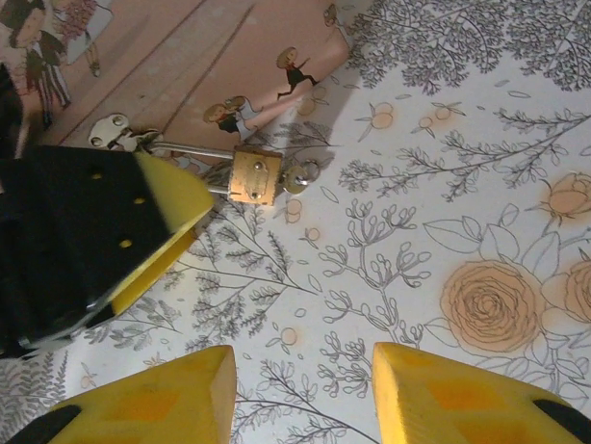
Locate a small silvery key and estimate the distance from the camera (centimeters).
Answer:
[298, 176], 21.3 centimeters

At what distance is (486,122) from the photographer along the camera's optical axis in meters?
0.17

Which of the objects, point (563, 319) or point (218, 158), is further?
point (218, 158)

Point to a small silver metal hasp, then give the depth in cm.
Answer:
(112, 130), 18.3 cm

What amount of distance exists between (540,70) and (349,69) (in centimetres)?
9.4

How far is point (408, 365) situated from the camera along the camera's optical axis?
7.7 cm

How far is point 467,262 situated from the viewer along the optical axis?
166 mm

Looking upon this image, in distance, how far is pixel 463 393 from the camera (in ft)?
0.23

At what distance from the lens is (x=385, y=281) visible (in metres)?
0.18

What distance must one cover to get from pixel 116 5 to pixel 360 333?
0.19 metres

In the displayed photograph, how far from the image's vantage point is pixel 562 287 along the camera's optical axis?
0.15 metres

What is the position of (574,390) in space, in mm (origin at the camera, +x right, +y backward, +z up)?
(106, -140, -64)

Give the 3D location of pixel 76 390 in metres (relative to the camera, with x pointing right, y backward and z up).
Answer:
(-0.151, -0.259, -0.116)

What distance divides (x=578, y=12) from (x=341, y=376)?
0.654 feet

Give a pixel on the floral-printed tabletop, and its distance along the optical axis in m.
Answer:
[450, 181], 0.176 m

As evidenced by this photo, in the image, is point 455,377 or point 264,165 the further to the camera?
point 264,165

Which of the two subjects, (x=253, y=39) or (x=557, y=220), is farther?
(x=253, y=39)

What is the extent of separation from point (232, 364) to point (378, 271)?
108mm

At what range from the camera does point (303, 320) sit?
19.5 centimetres

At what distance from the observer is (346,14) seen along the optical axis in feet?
0.73
